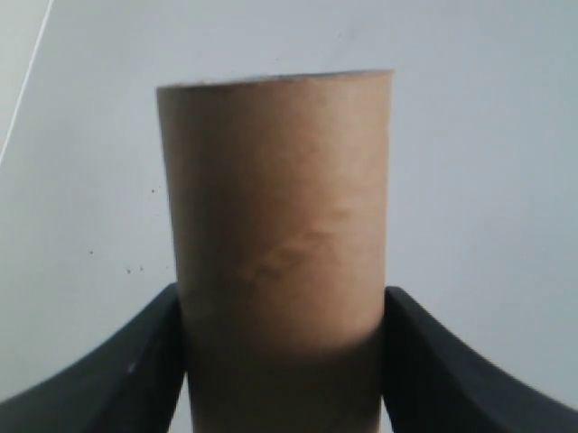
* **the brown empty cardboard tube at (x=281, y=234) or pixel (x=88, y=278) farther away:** pixel (x=88, y=278)
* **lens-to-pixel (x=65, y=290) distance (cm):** 69.5
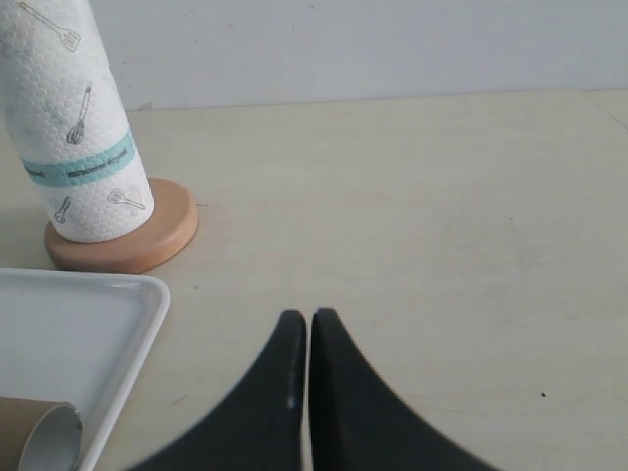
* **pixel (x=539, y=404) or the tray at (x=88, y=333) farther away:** tray at (x=88, y=333)
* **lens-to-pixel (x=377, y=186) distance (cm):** 48.4
